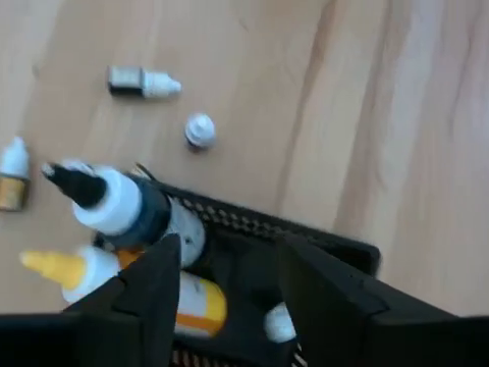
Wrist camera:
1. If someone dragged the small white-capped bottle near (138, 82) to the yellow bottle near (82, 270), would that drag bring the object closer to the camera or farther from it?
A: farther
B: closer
B
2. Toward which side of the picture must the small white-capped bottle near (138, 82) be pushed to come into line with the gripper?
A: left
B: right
B
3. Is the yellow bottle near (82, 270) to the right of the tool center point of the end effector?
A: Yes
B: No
B
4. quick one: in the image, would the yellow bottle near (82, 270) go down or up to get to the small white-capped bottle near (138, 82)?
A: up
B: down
A
